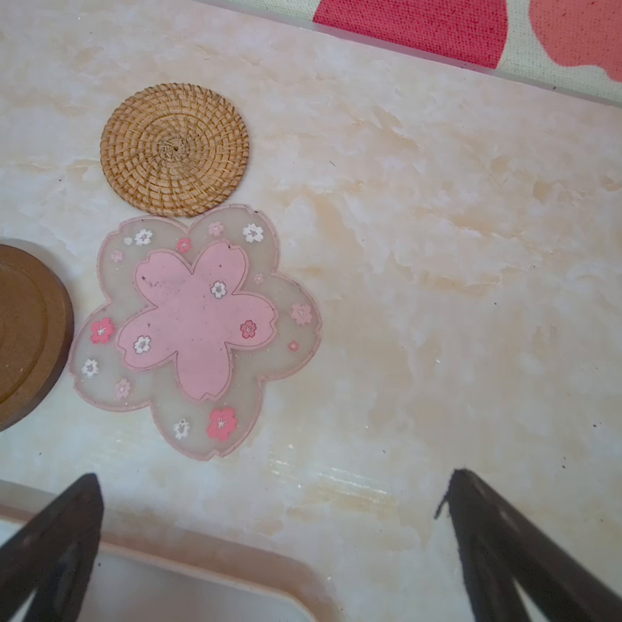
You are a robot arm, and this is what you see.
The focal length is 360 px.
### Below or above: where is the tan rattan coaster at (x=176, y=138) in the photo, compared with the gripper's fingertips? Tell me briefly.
In the photo, the tan rattan coaster at (x=176, y=138) is above the gripper's fingertips.

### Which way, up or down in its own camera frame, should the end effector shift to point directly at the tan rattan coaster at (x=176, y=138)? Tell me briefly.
Move the hand up.

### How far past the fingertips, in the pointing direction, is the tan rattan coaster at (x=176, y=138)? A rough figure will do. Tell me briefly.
Still 0.23 metres.

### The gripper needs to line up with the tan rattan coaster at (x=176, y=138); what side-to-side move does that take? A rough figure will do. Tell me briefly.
Close to 0.07 metres left.

